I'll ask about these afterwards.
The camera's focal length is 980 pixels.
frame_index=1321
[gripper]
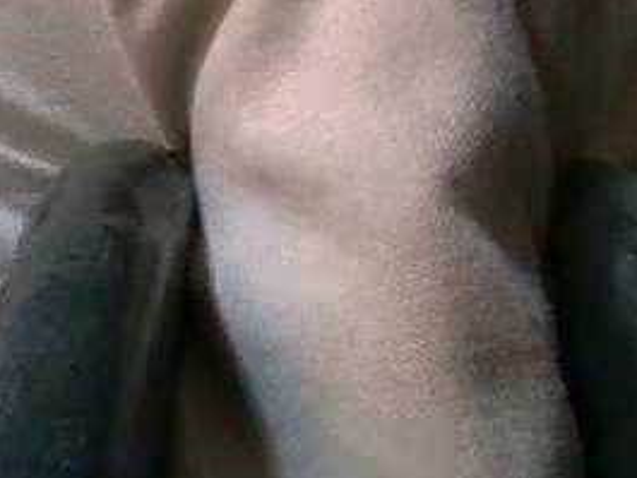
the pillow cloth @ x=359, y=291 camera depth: 7.3 centimetres
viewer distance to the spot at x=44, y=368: 6.3 centimetres
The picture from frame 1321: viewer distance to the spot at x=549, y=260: 8.1 centimetres
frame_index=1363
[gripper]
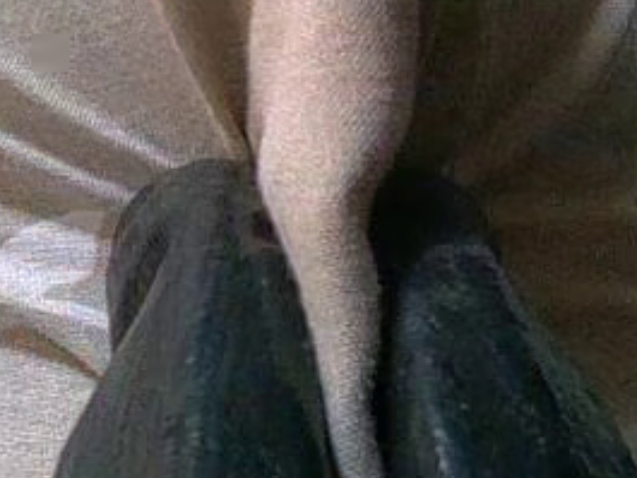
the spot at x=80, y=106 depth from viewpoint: 9.8 centimetres
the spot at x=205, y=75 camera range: 9.1 centimetres
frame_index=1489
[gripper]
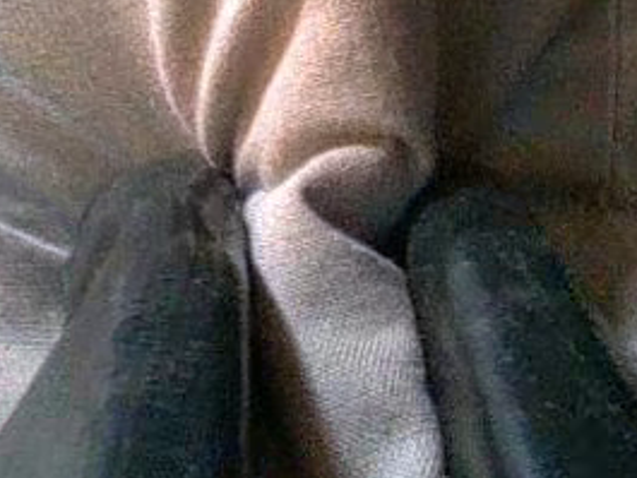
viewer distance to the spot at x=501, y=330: 7.0 centimetres
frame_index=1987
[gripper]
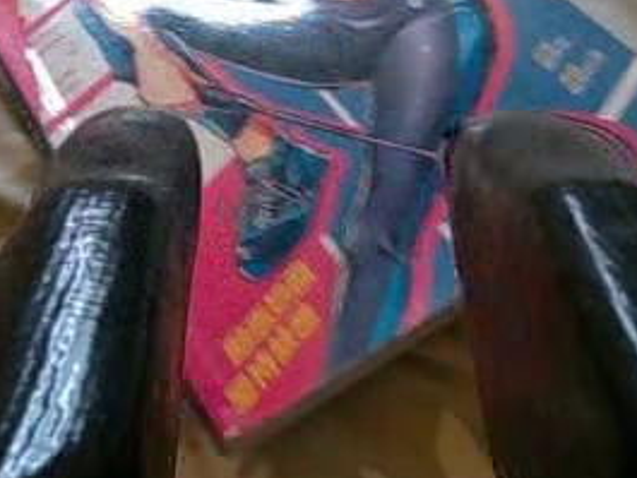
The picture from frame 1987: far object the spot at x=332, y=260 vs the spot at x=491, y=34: the spot at x=491, y=34
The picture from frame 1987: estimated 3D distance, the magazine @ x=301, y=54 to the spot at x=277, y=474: 10.9 centimetres
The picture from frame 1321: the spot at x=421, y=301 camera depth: 7.1 centimetres
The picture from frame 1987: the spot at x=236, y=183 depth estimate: 23.8 centimetres
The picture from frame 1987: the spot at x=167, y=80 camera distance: 25.5 centimetres
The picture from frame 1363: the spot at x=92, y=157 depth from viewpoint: 10.0 centimetres
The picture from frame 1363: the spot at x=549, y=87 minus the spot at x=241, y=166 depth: 3.2 centimetres
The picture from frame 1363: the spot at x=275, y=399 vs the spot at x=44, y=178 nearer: the spot at x=275, y=399
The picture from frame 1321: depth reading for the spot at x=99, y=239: 7.2 centimetres
